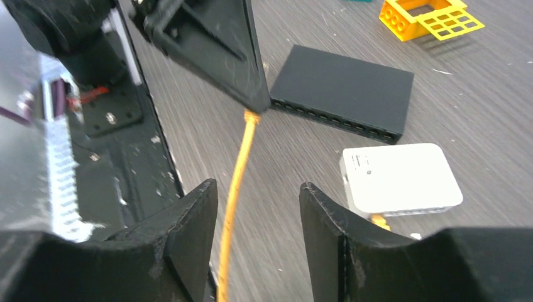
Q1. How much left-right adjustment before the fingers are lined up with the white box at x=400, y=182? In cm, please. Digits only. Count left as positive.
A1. -13.7

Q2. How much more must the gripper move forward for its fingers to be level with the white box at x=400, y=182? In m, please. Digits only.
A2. 0.065

